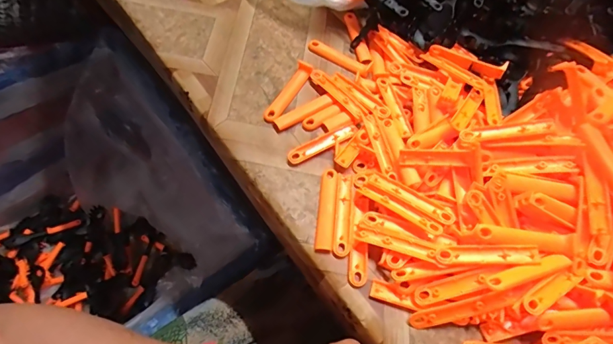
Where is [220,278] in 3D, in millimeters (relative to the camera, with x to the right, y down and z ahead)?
(-136, 170, 599)

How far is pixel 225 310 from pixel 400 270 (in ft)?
0.771

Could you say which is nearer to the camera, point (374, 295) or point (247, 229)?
point (374, 295)

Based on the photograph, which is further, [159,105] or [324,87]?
[159,105]

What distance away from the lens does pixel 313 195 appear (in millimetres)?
341

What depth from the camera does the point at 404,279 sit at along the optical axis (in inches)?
11.64

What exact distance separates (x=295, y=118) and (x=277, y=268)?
0.197 m

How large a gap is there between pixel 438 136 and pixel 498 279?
133 mm

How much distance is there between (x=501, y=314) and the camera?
278mm

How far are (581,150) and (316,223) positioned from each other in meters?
0.225

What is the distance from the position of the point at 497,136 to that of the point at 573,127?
6.2 cm

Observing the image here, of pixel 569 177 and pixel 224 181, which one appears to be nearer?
pixel 569 177

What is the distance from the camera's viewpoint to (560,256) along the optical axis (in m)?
0.291

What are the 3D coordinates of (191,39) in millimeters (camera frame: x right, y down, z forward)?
(-128, -147, 417)

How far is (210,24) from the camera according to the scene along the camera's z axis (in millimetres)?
429

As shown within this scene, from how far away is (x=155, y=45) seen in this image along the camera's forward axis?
1.349 feet

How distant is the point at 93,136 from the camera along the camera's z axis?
3.025 ft

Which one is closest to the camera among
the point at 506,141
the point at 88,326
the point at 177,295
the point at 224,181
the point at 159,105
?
the point at 88,326

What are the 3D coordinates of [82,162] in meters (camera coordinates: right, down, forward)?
(-0.573, -0.025, 0.962)

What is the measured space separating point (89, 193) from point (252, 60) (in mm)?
809

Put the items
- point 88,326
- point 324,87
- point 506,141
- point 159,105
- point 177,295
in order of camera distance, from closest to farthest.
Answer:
point 88,326 → point 506,141 → point 324,87 → point 177,295 → point 159,105

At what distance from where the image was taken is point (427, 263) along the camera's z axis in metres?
0.297

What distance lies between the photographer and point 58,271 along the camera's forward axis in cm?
95.3
